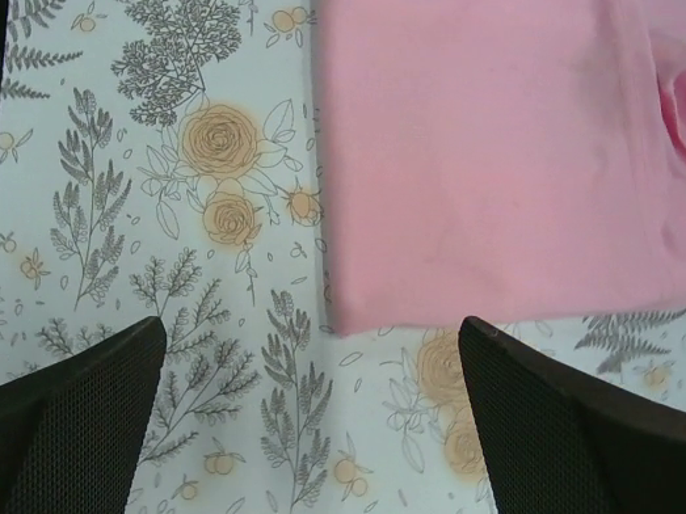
Is the spot at pixel <443, 140> at less than 22 centimetres from the camera? Write 1 for yes and 0 for no. 0
Camera-to-spot at pixel <260, 70> range? Give it in cm. 27.5 centimetres
Say the depth of the spot at pixel <466, 300>. Give it in cm. 27.4 centimetres
